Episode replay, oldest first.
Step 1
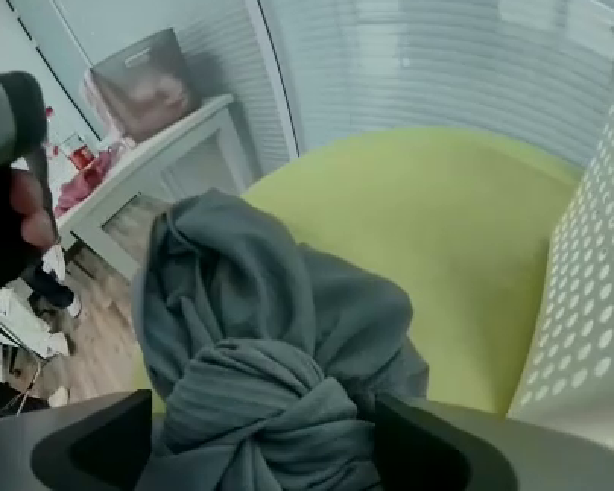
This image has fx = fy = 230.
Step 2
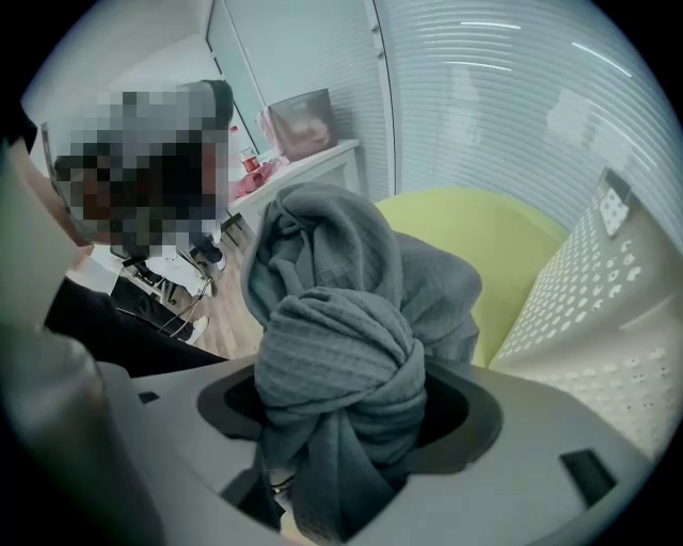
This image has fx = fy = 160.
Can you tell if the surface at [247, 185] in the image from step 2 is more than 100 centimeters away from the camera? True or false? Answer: False
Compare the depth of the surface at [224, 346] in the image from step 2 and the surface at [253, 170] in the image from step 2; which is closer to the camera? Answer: The surface at [253, 170] in the image from step 2
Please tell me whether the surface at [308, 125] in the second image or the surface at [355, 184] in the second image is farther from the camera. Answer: The surface at [355, 184] in the second image
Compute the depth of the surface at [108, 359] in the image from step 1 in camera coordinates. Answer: Around 92.2 centimeters
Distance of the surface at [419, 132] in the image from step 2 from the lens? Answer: Around 42.1 centimeters
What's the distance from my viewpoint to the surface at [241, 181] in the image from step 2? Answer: Around 47.5 centimeters
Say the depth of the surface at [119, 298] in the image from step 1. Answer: Around 120.5 centimeters
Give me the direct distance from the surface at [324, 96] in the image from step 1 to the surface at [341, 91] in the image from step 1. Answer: Around 4.7 centimeters
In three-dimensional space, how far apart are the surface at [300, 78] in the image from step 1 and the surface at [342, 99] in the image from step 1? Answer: Around 12.0 centimeters
